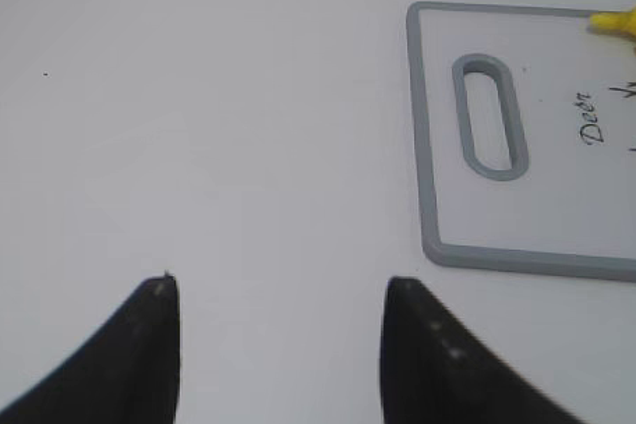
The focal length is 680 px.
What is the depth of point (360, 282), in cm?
38.1
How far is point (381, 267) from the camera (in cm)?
38.7
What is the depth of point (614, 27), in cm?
49.8
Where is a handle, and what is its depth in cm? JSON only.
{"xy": [476, 63], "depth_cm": 48.6}
